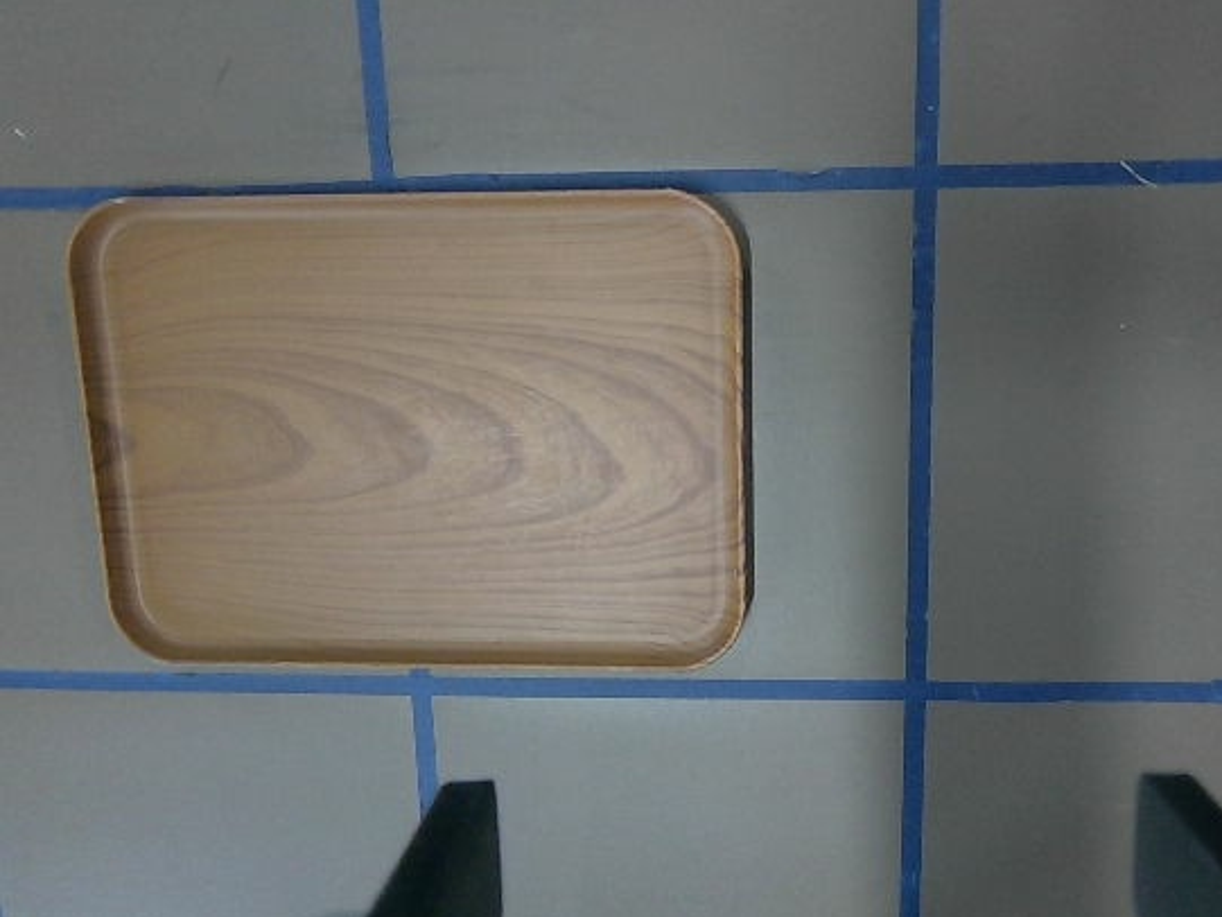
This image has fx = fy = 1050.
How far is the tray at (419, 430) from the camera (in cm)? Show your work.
True size ≈ 31.3 cm
Edge pixels: (91, 429), (746, 429)
Apparent size = 746 − 91 = 655 px
Distance from the camera = focal length × true size ÷ apparent size = 1050 × 31.3 ÷ 655 = 50.2 cm
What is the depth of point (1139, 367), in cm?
47.1
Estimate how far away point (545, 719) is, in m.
0.519
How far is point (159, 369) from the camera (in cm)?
49.4
